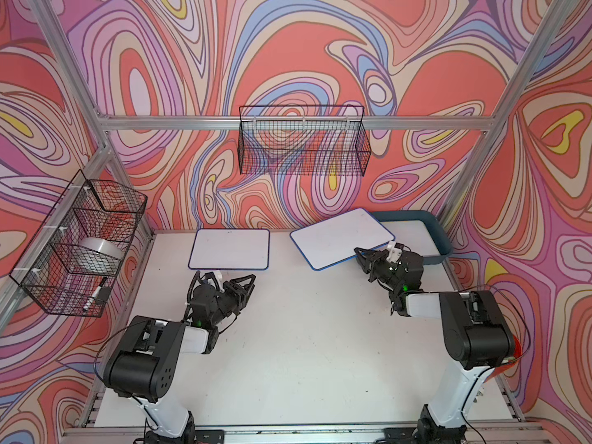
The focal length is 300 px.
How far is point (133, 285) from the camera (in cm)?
110.9
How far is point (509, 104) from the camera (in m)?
0.856
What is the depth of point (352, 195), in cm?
115.3
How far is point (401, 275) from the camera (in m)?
0.802
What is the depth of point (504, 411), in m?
0.812
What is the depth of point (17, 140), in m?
0.643
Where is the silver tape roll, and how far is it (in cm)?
(102, 255), 70.7 cm
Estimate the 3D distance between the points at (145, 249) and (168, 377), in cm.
84.1
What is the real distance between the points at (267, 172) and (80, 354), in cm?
80.6
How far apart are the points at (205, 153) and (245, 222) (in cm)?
32.2
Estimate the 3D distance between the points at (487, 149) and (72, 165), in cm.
124.1
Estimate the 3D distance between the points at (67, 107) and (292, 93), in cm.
61.0
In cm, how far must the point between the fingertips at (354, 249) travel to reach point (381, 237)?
13.5
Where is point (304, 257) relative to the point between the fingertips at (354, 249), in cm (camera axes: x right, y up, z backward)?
-15.7, -2.6, -1.1
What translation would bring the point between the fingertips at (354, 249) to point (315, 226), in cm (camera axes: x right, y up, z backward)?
-10.9, 8.7, -11.2
